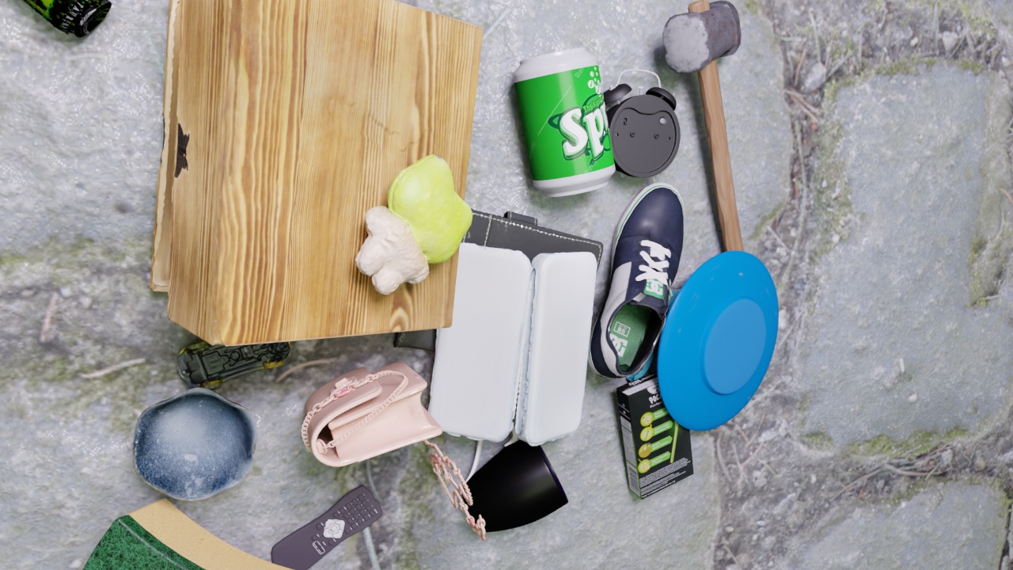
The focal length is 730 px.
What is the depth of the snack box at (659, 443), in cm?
87.8
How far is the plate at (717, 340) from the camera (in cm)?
87.1
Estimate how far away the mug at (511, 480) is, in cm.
81.1
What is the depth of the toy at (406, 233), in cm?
58.9
